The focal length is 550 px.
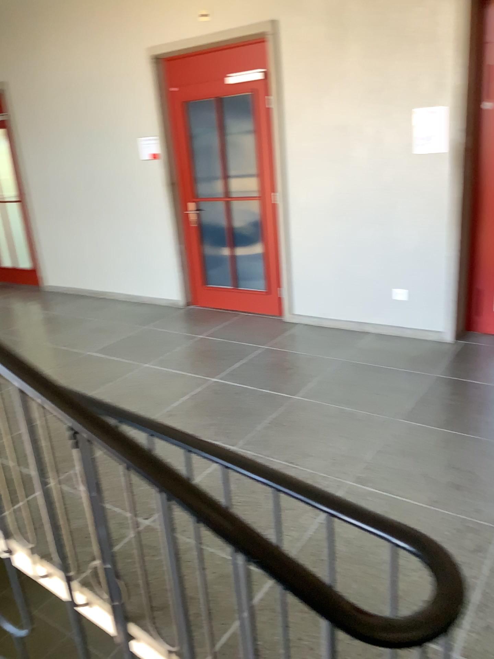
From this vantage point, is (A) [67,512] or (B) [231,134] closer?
(A) [67,512]

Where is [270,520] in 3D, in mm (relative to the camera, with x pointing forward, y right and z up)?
(2396, 107, -868)

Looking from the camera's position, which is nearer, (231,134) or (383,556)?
(383,556)

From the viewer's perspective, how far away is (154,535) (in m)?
2.32

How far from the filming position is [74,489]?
8.44 feet

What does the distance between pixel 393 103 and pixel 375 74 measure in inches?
9.8

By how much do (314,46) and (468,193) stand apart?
162cm

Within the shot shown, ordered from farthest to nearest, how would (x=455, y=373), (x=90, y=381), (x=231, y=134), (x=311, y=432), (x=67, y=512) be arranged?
(x=231, y=134), (x=90, y=381), (x=455, y=373), (x=311, y=432), (x=67, y=512)

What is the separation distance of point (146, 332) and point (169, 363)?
83 centimetres

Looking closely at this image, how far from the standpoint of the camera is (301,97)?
14.2 feet

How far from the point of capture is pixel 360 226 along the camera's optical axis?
4.39m

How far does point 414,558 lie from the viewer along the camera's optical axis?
1.30 metres

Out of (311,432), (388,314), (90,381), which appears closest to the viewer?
(311,432)

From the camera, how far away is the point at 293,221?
473 centimetres

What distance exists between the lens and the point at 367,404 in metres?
3.36

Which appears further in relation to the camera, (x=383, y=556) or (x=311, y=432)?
(x=311, y=432)

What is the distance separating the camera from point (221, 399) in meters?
3.60

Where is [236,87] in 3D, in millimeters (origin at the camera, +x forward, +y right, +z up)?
(4691, -79, 2017)

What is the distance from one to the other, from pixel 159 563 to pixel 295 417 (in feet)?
4.49

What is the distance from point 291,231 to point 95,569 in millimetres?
3353

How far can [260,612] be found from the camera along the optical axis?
6.31 feet

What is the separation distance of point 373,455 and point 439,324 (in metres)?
1.76

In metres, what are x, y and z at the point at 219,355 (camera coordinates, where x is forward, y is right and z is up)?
(4.31, -0.21, -0.26)
